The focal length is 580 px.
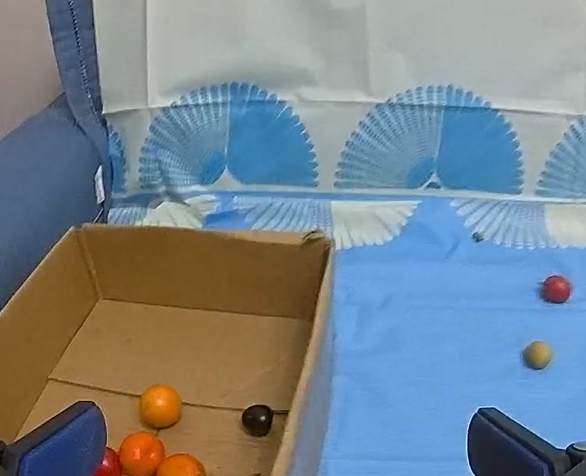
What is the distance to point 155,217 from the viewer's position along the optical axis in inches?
33.29

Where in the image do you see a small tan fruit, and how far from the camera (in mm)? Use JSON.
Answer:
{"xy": [536, 354], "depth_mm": 547}

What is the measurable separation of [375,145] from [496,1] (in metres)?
0.274

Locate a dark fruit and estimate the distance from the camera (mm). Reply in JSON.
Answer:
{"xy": [257, 419], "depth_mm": 476}

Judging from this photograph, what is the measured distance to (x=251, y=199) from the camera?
2.798 feet

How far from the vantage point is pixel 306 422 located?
0.399 metres

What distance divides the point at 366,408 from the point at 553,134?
50.3 cm

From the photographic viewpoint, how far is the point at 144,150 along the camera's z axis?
837mm

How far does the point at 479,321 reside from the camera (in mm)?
617

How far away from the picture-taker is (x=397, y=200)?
32.16 inches

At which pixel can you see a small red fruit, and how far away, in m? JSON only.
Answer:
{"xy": [555, 288], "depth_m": 0.620}

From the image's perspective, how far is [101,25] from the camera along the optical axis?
2.622ft

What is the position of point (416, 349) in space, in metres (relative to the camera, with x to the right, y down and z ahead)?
(0.131, 0.116, 0.595)

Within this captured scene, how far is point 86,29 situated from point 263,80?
28.8 centimetres

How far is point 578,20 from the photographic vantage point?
2.343 ft

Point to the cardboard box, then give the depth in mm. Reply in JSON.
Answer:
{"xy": [325, 315], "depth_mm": 476}

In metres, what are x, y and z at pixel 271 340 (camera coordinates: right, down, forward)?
(-0.022, 0.103, 0.583)

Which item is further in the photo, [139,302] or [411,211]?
[411,211]

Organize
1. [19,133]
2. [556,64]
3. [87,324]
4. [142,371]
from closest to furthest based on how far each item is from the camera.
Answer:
1. [142,371]
2. [87,324]
3. [556,64]
4. [19,133]

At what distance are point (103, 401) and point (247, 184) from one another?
1.403 ft

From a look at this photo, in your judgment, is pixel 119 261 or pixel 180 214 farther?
pixel 180 214

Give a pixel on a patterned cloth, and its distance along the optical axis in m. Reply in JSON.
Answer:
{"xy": [449, 13], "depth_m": 0.740}
